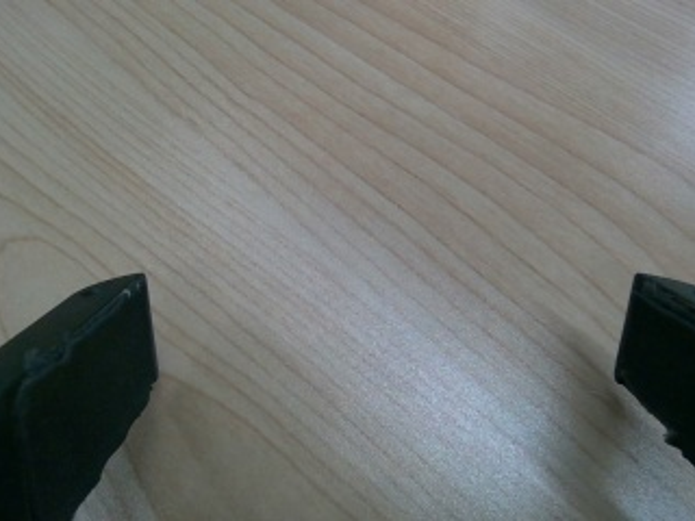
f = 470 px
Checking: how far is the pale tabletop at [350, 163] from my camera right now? 13.0 cm.
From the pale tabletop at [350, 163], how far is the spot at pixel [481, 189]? 3.6 cm.
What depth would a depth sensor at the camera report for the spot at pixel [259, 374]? 10.4 cm.
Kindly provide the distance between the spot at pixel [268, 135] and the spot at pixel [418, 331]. 7.0 cm.
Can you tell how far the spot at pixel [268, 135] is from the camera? 13.5 cm.
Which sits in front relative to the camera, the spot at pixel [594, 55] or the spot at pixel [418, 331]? The spot at pixel [418, 331].
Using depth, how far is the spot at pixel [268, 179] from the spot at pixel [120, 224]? 4.0 cm.
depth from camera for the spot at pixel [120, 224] 12.1 cm.
